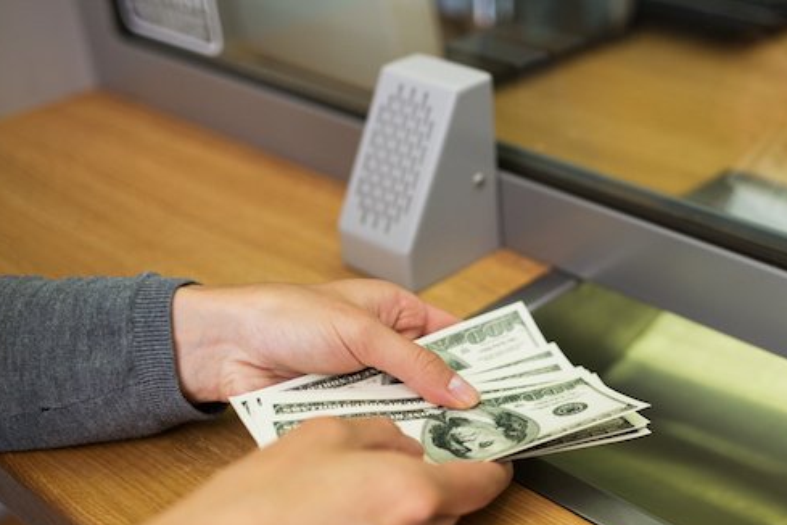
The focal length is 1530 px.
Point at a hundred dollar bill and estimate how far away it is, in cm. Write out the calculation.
Pixel: (491, 417)
Edge pixels: (272, 434), (646, 405)
Apparent size = sqrt((646 - 272)**2 + (434 - 405)**2) = 375 px
Real size ~ 14.9 cm
Distance = focal length * real size / apparent size = 1530 * 14.9 / 375 = 60.8 cm
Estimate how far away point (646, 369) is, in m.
0.710
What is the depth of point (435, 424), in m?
0.608
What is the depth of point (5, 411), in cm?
61.4
